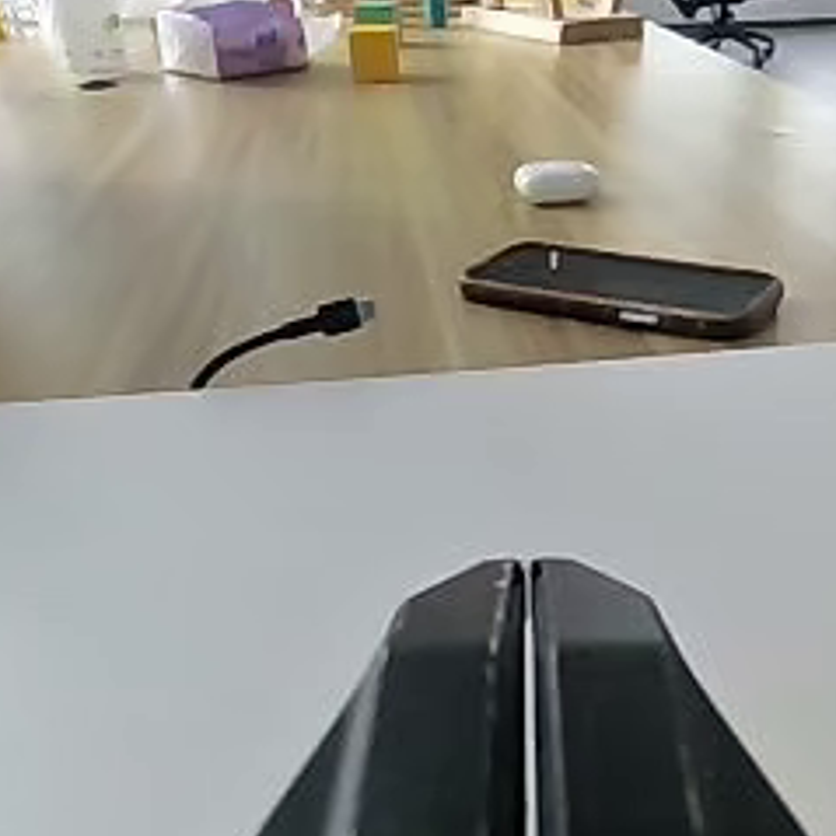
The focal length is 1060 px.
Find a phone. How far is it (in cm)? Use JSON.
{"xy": [676, 295], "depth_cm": 50.6}
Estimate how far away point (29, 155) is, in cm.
82.2
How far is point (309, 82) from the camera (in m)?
1.150
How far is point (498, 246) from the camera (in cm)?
60.9
